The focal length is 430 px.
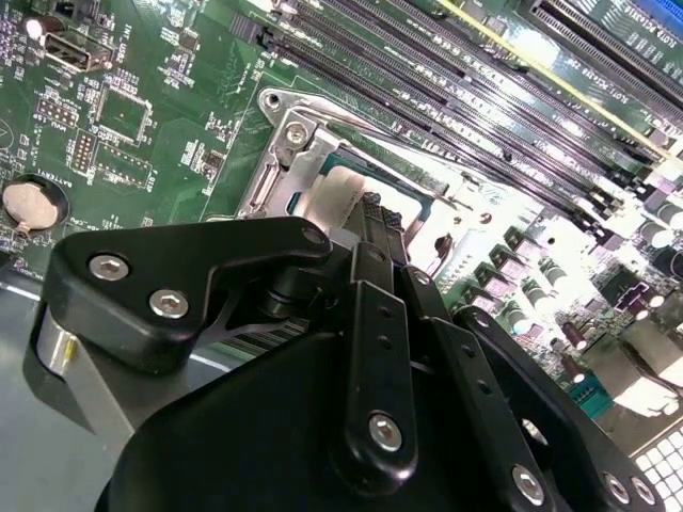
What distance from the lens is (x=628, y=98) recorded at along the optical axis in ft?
0.48

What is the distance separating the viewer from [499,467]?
64 millimetres

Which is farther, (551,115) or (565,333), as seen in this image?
(565,333)

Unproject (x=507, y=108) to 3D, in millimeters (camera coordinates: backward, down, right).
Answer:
(-148, -51, 59)

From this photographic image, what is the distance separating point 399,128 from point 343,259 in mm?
60

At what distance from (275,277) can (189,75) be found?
0.09 m

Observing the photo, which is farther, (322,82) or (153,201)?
(153,201)

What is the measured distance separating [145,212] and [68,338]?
4.25 inches

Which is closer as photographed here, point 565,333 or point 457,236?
point 457,236

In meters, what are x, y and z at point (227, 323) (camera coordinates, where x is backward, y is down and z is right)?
(-0.099, 0.016, -0.026)

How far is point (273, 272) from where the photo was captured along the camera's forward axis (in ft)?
0.34

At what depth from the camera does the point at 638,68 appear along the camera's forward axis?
0.438 feet

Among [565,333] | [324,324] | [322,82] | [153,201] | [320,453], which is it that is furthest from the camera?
[565,333]

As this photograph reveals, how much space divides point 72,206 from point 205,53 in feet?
0.27

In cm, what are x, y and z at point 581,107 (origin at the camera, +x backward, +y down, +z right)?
(-14.8, -5.2, 8.5)

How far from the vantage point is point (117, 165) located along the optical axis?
16.0cm

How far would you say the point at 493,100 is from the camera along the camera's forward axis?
0.15m

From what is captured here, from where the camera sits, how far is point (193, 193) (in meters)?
0.17

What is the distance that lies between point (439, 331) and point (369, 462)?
0.04 meters

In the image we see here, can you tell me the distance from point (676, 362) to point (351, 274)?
0.16 m

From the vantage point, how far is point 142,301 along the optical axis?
2.73 inches

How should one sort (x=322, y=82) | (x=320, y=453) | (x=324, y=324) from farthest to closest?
(x=322, y=82) → (x=324, y=324) → (x=320, y=453)

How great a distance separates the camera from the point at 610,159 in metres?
0.16
